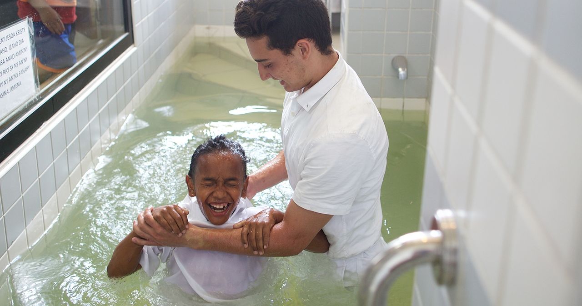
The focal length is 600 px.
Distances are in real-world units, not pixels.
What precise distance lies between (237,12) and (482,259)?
149 cm

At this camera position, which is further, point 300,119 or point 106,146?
point 106,146

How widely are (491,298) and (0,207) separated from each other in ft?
7.27

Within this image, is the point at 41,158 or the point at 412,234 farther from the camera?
the point at 41,158

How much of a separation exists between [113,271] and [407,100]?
10.5 feet

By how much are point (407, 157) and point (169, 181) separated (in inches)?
62.5

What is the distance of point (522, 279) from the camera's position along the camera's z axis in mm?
603

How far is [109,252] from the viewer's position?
2754 mm

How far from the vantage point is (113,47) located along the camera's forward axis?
4207 mm

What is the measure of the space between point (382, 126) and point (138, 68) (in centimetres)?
321

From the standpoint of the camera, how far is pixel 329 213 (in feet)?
6.36

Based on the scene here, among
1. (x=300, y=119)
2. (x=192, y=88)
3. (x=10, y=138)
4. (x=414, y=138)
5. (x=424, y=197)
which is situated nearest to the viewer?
(x=424, y=197)

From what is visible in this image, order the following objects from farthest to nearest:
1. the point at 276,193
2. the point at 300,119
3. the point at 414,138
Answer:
the point at 414,138 → the point at 276,193 → the point at 300,119

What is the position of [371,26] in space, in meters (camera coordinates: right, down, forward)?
(0.62, -0.96, 4.54)

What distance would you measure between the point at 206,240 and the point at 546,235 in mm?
1561

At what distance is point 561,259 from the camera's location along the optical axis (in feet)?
1.70

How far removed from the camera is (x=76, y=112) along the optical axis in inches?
132

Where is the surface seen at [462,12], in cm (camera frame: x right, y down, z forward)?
(24, -20, 85)

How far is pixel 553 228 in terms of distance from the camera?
1.75 ft

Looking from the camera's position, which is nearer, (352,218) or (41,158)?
(352,218)

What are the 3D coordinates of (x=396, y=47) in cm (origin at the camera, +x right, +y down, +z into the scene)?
(81, -81, 459)

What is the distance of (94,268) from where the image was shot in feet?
8.56

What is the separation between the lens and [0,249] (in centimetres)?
242
